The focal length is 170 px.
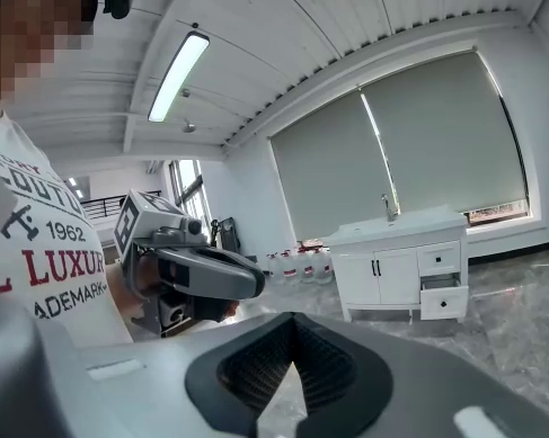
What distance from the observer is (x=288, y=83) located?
87.41 inches

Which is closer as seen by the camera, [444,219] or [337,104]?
[444,219]

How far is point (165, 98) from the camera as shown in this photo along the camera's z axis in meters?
1.481

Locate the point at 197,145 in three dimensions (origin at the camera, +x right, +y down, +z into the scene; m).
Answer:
(-1.562, -1.475, 3.244)

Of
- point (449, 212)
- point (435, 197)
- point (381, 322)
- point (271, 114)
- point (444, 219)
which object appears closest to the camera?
point (444, 219)

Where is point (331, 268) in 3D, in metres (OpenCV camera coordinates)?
(0.836, 0.731, 2.334)

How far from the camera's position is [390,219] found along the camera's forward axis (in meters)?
1.347

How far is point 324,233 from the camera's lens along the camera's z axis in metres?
2.743

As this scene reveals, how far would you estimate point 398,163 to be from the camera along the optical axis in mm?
1846

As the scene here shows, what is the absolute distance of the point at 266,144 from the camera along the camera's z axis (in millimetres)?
3096

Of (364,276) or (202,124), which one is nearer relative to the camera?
(364,276)

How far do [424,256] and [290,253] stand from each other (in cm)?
205.7

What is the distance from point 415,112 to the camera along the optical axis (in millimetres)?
1564

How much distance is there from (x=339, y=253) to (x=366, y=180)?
4.670ft

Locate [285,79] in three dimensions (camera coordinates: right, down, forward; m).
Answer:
(0.104, -2.034, 2.112)

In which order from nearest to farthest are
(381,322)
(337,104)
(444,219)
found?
1. (444,219)
2. (381,322)
3. (337,104)

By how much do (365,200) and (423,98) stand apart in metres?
1.636

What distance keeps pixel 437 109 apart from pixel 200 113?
3.330 meters

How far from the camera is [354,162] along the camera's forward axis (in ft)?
7.286

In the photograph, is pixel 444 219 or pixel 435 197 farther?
pixel 435 197

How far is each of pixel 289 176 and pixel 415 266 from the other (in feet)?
8.056

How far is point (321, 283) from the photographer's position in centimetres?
236.6

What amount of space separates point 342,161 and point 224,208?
114.01 inches
